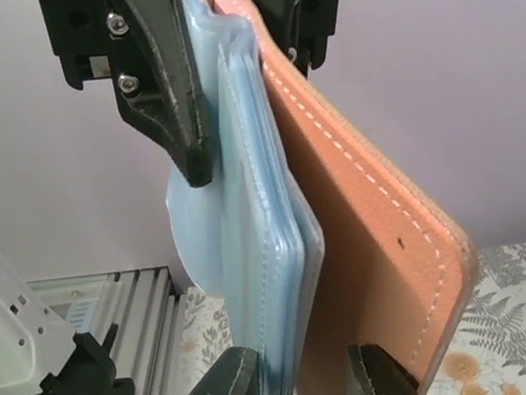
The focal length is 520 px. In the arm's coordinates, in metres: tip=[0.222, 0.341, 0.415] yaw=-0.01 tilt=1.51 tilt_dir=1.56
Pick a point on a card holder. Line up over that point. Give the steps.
Card holder: at (397, 278)
Going straight down, the gripper lands at: (309, 373)
Gap right in the image ≈ 0.015 m
Gap up in the image ≈ -0.001 m
Image right, in the arm's axes = (cos(yaw), sin(yaw)) = (cos(-0.01), sin(-0.01)) = (1.000, -0.010)
Image up, in the arm's axes = (-sin(yaw), cos(yaw)) = (0.010, 1.000)
Move = gap right × image right + gap up × image up = 0.015 × (1.000, -0.010) + (-0.001) × (0.010, 1.000) = (0.015, -0.001) m
Target = tip + move = (0.222, 0.341) + (0.015, -0.001) = (0.237, 0.340) m
Distance to move = √(0.015² + (-0.001)²) = 0.015 m
Already lined up (within 0.02 m)? 0.015 < 0.02, so yes
